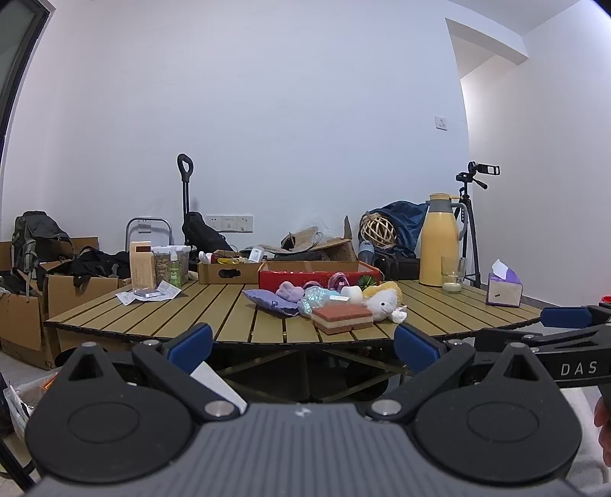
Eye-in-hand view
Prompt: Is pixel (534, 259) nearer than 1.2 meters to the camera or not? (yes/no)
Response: No

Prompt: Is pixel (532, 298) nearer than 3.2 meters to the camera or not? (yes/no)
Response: Yes

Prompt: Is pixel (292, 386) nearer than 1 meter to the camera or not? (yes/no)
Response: Yes

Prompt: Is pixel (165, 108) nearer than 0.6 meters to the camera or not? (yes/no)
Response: No

